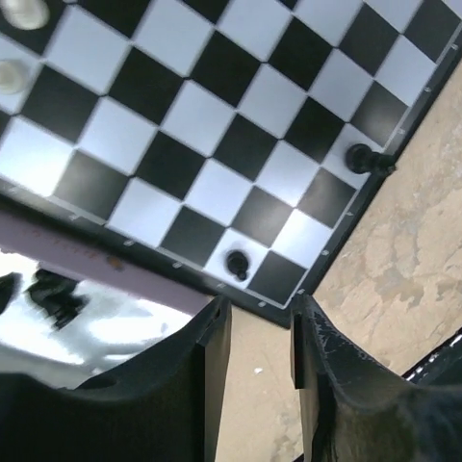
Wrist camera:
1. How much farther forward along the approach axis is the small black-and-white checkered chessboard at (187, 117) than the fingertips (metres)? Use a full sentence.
Along the tool axis, the small black-and-white checkered chessboard at (187, 117) sits beyond the tool tip by 0.125 meters.
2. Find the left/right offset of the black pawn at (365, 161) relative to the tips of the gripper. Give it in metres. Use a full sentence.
The side-to-side move that centers the gripper on the black pawn at (365, 161) is 0.056 meters to the right.
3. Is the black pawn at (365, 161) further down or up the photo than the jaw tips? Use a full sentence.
In the photo, the black pawn at (365, 161) appears further up.
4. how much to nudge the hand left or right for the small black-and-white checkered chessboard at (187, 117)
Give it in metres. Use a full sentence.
The left/right gap between the gripper fingers and the small black-and-white checkered chessboard at (187, 117) measures 0.049 meters to the left.
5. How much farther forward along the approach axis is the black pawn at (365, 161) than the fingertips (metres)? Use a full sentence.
The approach-axis offset between the TCP and the black pawn at (365, 161) is 0.125 meters.
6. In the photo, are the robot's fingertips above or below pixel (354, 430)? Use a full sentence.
The robot's fingertips appear above pixel (354, 430) in the photo.
